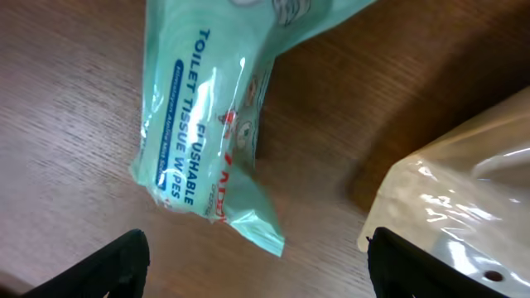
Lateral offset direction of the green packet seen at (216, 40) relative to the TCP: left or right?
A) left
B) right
A
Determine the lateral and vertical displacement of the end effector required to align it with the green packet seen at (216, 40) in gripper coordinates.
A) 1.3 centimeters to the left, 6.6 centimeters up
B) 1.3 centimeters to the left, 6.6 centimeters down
A
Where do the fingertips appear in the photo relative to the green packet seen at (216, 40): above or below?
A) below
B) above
A
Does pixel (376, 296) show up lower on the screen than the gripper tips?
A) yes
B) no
A
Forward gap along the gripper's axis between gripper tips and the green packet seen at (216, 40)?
1.4 centimeters.
